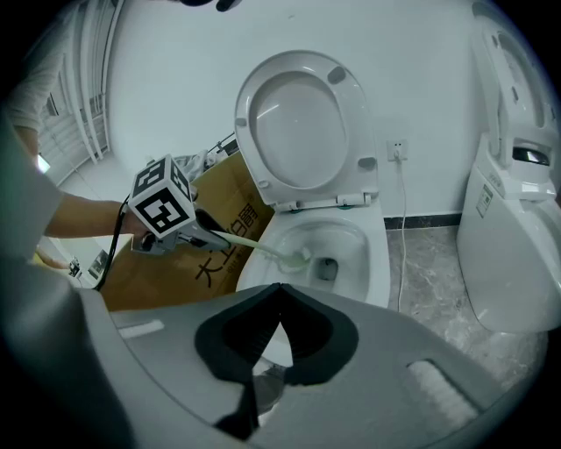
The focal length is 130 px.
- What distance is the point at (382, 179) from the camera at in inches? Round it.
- around 19 in
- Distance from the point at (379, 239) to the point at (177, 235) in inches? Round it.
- around 15 in
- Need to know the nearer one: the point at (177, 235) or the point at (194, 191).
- the point at (177, 235)
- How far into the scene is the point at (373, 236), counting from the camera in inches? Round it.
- around 10 in
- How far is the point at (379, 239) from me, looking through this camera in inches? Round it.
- around 10 in
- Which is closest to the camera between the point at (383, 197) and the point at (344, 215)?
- the point at (344, 215)
